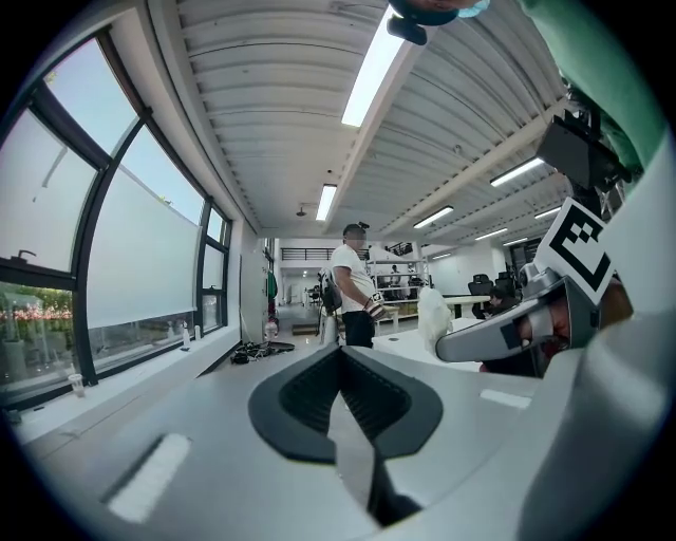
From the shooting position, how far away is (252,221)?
3563 millimetres

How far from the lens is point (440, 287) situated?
512.6cm

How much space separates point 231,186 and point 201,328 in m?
2.21

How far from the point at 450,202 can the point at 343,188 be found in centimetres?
267.1

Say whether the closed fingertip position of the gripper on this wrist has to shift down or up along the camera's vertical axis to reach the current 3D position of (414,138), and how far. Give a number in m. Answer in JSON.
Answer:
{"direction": "up", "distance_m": 1.737}

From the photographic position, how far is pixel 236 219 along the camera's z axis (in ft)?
9.85

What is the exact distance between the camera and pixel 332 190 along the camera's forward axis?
7.367 ft

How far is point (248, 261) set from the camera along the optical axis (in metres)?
2.96

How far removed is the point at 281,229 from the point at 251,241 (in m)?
0.91

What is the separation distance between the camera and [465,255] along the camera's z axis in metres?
4.72

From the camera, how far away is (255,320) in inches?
109.77

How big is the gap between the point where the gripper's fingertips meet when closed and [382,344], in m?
0.76

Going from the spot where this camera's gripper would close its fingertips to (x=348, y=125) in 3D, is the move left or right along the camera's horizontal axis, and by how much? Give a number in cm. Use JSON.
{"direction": "right", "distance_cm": 12.5}

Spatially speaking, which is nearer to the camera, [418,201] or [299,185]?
[299,185]

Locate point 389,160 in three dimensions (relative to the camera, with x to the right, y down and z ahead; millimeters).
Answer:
(784, -1614, 2048)

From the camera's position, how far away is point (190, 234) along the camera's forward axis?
5.683 feet

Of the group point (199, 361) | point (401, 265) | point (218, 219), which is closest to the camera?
point (199, 361)

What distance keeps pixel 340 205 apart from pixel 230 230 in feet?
8.04

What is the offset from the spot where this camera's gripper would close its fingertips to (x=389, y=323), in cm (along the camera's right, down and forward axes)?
(151.5, 155.9, 423.9)

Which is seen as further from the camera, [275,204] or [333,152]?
[275,204]

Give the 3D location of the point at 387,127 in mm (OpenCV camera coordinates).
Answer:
(604, -1686, 1490)

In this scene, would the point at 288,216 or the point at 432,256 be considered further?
the point at 432,256

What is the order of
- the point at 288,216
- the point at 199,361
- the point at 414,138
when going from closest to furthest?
the point at 199,361 < the point at 414,138 < the point at 288,216

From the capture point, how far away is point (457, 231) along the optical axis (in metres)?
4.58

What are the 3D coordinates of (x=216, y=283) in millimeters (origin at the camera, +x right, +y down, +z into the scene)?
(-2170, 280, 2472)

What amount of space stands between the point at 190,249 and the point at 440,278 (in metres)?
6.77

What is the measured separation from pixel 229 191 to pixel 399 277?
184.17 inches
